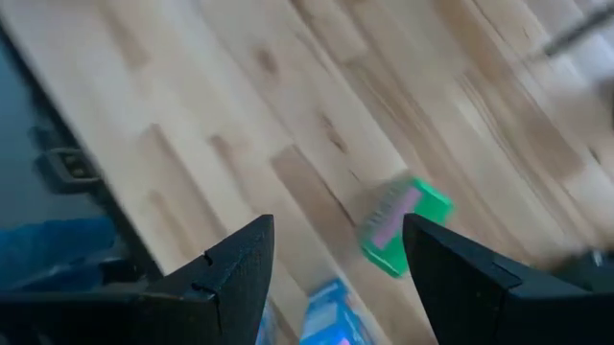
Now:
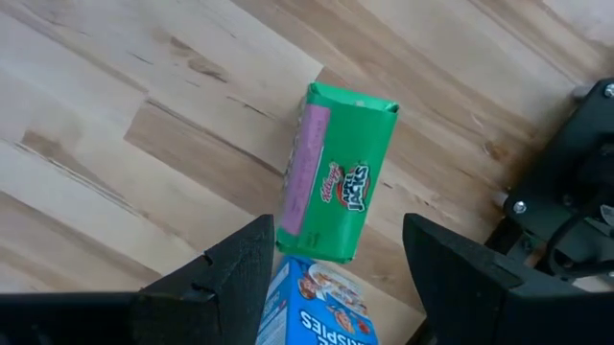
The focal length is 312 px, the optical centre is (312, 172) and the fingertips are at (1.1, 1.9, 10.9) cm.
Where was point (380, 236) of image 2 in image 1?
[402, 295]
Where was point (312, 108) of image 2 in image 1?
[412, 189]
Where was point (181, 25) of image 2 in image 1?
[333, 109]
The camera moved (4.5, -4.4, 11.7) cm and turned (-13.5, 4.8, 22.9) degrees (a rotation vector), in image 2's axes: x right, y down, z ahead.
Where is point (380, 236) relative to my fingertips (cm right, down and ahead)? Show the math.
Same point in image 1: (402, 295)
Lens distortion: small
Corrected for the turn = (402, 295) rotated by (13.5, -4.8, -22.9) degrees = (395, 180)
Parallax in y = 180 − 236 = -56 px
Pixels from centre = 180 − 172 = 8 px
Depth = (focal length × move down − pixels from centre × move ahead) / parallax = (312 × (-4.4) − 8 × 11.7) / (-56) = (-1372.8 − 93.6) / (-56) = -1466.4 / (-56) = 26.2 cm
Right of the camera = (x − centre x) × depth / focal length = (380 − 312) × 26.2 / 312 = 5.7 cm
Down from the camera = (y − centre y) × depth / focal length = (236 − 172) × 26.2 / 312 = 5.4 cm
From the fingertips = (right, down, depth) − fingertips = (5.7, 5.4, 26.2) − (1.1, 1.9, 10.9) = (4.6, 3.5, 15.3) cm
Would the fingertips close on that exact spot? no
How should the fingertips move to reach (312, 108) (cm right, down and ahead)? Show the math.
Same point in image 1: (412, 189)
Lens distortion: small
Corrected for the turn = (412, 189) rotated by (13.5, -4.8, -22.9) degrees = (371, 81)
Parallax in x = 371 − 312 = 59 px
Pixels from centre = 371 − 312 = 59 px
Depth = (focal length × move right − pixels from centre × move ahead) / parallax = (312 × 4.5 − 59 × 11.7) / 59 = (1404 − 690.3) / 59 = 713.7 / 59 = 12.1 cm
Right of the camera = (x − centre x) × depth / focal length = (312 − 312) × 12.1 / 312 = 0.0 cm
Down from the camera = (y − centre y) × depth / focal length = (108 − 172) × 12.1 / 312 = -2.5 cm
From the fingertips = (right, down, depth) − fingertips = (0.0, -2.5, 12.1) − (1.1, 1.9, 10.9) = (-1.1, -4.4, 1.2) cm
Would the fingertips close on that exact spot? no
